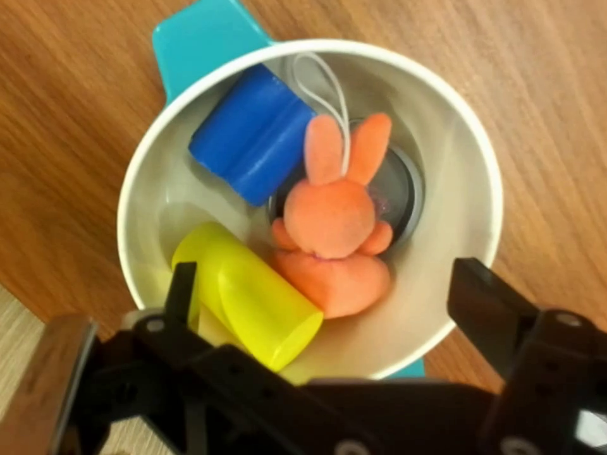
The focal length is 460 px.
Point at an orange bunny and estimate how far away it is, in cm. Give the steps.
Pixel: (331, 236)
Edge pixels: (331, 117), (332, 317)
Span in pixels = √((332 − 331)² + (317 − 117)²) = 200 px
Physical span ≈ 7.9 cm
Distance from the camera = focal length × physical span / span in pixels = 460 × 7.9 / 200 = 18.2 cm
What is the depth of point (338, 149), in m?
0.165
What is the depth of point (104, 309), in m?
0.231
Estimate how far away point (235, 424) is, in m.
0.083
